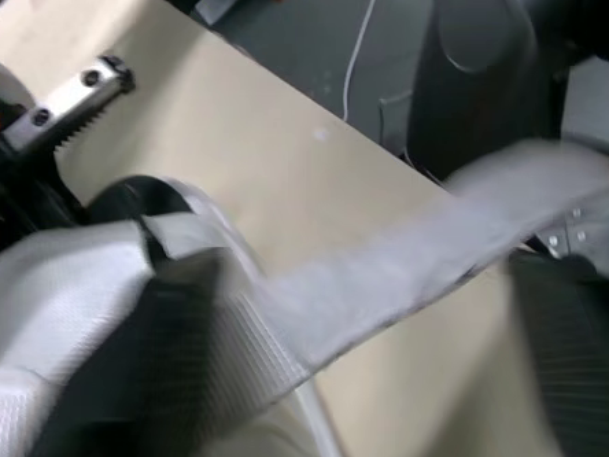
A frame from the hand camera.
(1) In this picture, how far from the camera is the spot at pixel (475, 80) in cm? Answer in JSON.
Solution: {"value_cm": 33.0}
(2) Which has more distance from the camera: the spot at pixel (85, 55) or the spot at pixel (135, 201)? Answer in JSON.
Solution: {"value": "spot at pixel (85, 55)"}
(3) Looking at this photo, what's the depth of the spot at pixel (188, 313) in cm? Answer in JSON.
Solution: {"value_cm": 8.0}
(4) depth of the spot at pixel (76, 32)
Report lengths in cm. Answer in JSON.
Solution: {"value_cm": 33.2}
